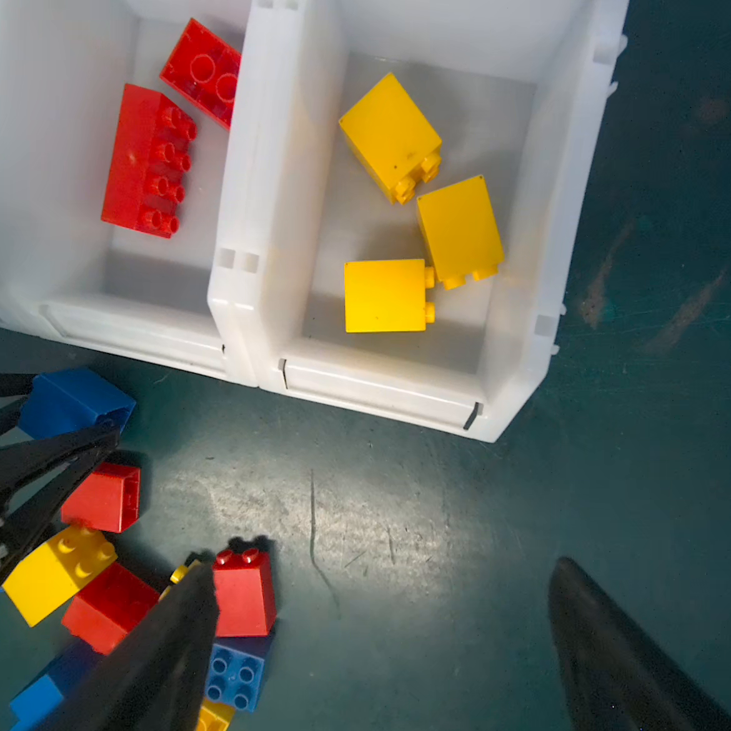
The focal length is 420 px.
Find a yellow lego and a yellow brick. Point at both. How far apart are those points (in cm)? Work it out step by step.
Yellow lego: pixel (392, 139), depth: about 19.6 cm
Yellow brick: pixel (459, 227), depth: about 19.6 cm
Offset across the image: about 4.9 cm
Depth offset = 19.6 - 19.6 = 0.0 cm
Distance = sqrt(offset across the image^2 + depth offset^2) = sqrt(4.9^2 + 0.0^2) = 4.9 cm
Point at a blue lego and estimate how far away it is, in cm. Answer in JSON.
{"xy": [75, 399], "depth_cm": 22.7}
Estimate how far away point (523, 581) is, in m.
0.240
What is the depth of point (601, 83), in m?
0.147
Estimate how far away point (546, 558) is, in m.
0.238
